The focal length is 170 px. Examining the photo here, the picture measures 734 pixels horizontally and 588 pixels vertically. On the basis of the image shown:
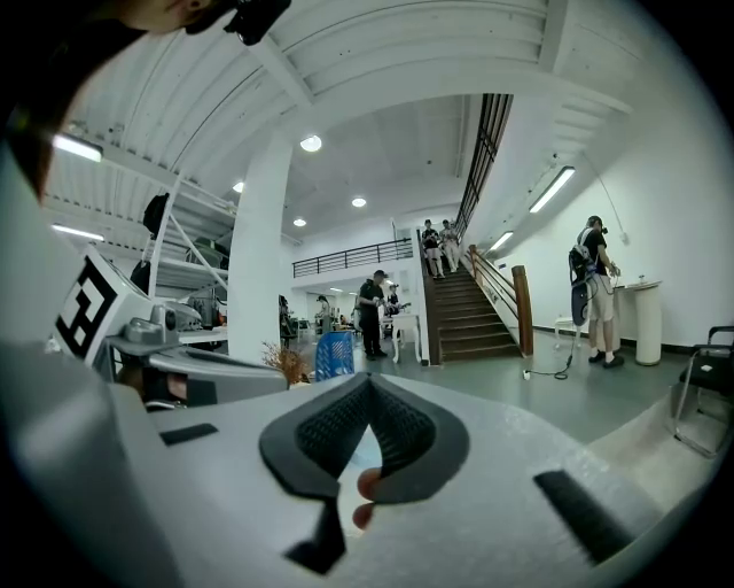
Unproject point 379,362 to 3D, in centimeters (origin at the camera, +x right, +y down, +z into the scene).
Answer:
(16.4, 121.5, 272.2)

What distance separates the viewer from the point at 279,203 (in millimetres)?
1120

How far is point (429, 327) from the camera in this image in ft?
7.596

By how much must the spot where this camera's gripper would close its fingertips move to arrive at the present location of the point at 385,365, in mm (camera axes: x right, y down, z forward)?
(263, 1120, 2391)

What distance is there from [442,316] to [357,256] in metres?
4.954

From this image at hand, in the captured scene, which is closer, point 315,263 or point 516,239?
point 516,239

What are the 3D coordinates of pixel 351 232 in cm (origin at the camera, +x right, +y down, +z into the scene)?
(-80.4, -257.4, 762.4)

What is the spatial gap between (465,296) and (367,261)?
14.626 feet

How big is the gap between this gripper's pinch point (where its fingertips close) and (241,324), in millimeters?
1038

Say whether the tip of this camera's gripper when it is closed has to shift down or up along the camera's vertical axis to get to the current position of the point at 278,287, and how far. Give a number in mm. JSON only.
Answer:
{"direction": "up", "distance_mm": 61}

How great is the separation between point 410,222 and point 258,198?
7.299m

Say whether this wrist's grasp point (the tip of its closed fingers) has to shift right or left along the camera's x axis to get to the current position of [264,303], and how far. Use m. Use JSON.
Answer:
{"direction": "left", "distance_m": 0.631}

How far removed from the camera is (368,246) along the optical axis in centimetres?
727.2

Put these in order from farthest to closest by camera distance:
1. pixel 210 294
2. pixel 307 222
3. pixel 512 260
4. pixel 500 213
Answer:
pixel 307 222 → pixel 210 294 → pixel 512 260 → pixel 500 213

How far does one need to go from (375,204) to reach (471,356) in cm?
667.6

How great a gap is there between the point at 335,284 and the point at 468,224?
568.6 centimetres

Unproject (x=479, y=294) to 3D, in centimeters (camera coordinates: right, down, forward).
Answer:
(245.0, 12.4, 343.4)

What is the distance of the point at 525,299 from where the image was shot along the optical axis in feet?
6.174

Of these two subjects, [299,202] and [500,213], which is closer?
[500,213]

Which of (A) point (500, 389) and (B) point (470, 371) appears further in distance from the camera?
(B) point (470, 371)

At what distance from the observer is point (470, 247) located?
4012mm

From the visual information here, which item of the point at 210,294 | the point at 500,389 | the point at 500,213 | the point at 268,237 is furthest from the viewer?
the point at 210,294

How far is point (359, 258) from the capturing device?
7.272 metres

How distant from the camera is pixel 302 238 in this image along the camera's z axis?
8545 millimetres

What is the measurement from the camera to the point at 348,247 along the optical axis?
297.29 inches

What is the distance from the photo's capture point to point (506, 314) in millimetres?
3636

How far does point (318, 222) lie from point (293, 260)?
2.277m
